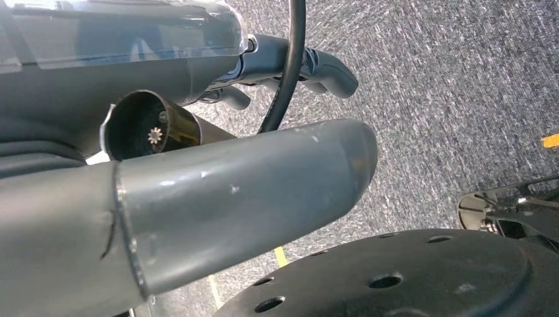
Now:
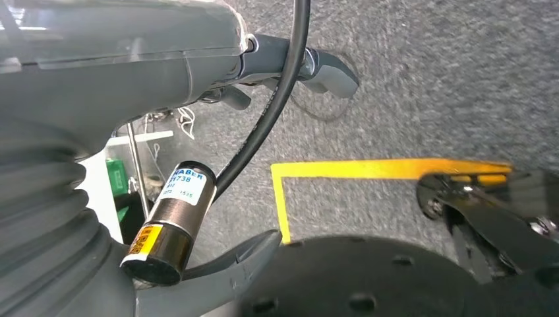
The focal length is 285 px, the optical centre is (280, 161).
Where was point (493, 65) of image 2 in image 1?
[454, 94]
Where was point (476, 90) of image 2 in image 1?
[447, 118]
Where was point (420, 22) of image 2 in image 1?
[383, 71]
